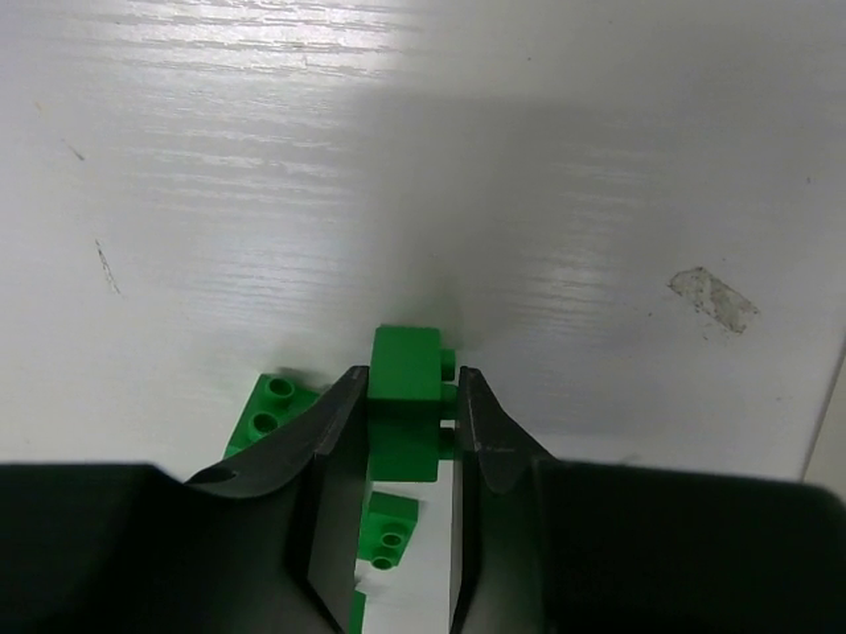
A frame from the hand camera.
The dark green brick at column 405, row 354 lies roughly 0.4 inches from the fingertips.
